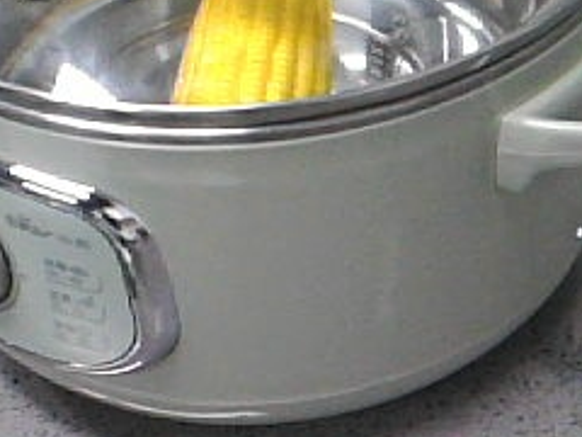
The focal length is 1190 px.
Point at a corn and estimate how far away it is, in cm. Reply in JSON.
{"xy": [263, 35], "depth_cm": 38.1}
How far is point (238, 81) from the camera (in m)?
0.365
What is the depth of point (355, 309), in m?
0.328
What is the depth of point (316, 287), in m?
0.320
